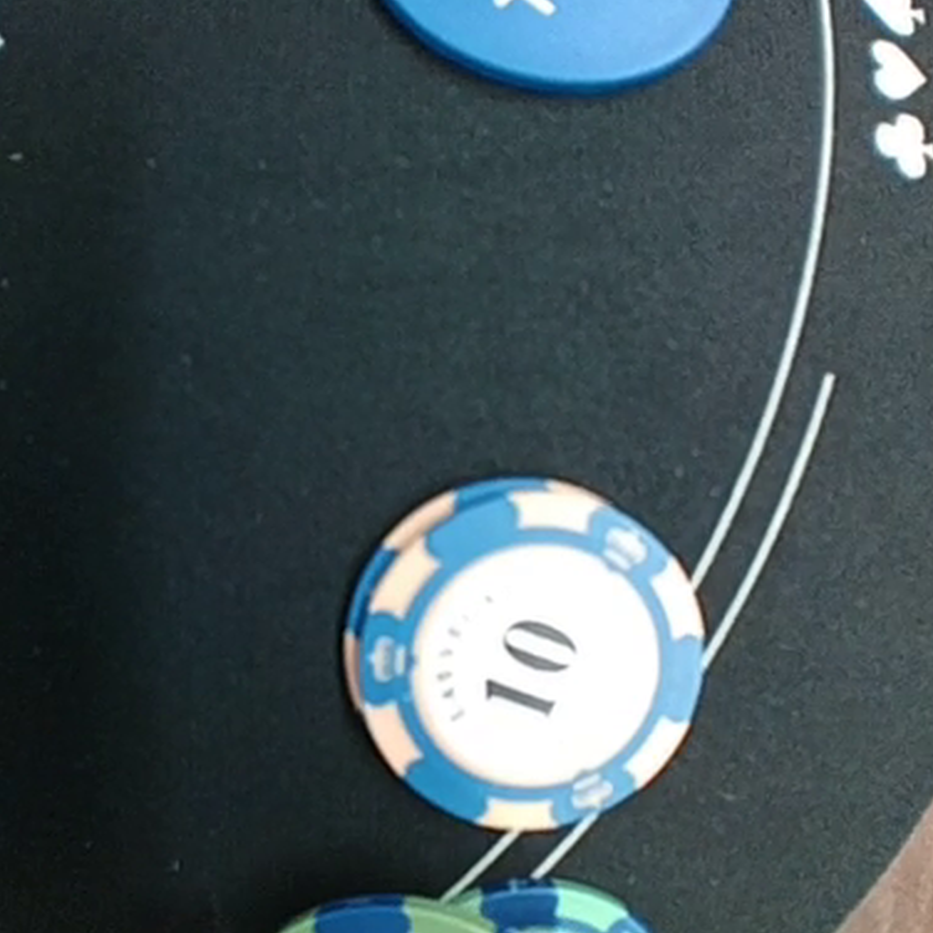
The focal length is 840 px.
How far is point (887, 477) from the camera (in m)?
0.095
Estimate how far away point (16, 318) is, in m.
0.094
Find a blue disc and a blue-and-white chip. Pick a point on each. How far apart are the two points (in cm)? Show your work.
Blue disc: pixel (559, 16), depth ≈ 8.4 cm
Blue-and-white chip: pixel (532, 636), depth ≈ 9.2 cm
Difference in the image plane ≈ 7.4 cm
Depth difference = 9.2 - 8.4 = 0.8 cm
Total distance = √(difference in the image plane² + depth difference²) = √(7.4² + 0.8²) = 7.4 cm
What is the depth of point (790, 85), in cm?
8.8
